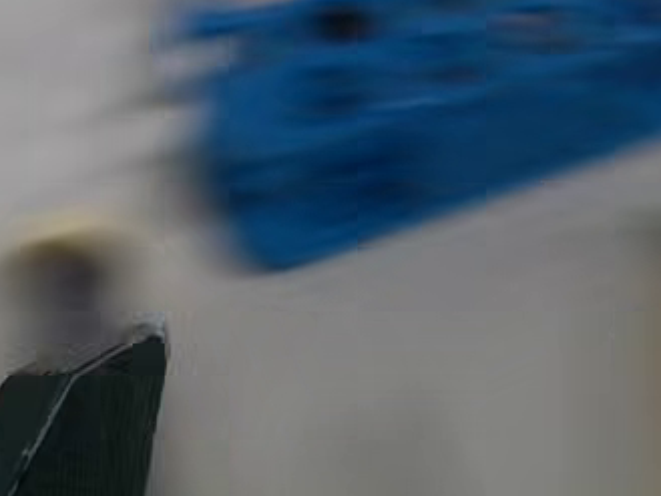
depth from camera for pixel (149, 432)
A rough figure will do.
approximately 10 cm

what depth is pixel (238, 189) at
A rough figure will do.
approximately 25 cm

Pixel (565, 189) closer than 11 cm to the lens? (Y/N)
N

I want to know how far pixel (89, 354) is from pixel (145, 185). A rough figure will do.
approximately 19 cm

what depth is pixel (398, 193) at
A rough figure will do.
approximately 25 cm

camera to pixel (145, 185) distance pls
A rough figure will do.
approximately 26 cm

